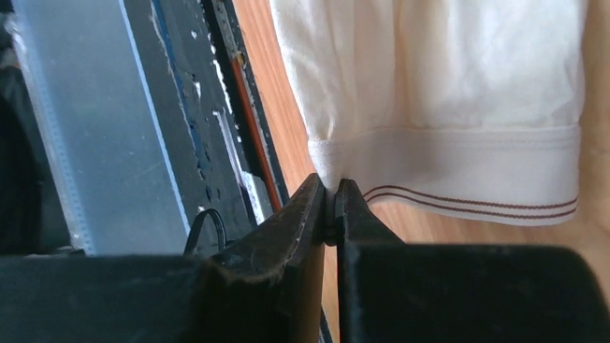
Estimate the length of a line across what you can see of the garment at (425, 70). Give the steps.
Actual size: about 10.3 cm
Edges: (286, 70), (581, 70)
Size in the image = 581 - 286 = 295 px
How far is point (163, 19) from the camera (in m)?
0.34
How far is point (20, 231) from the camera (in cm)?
76.3
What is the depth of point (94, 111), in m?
0.49
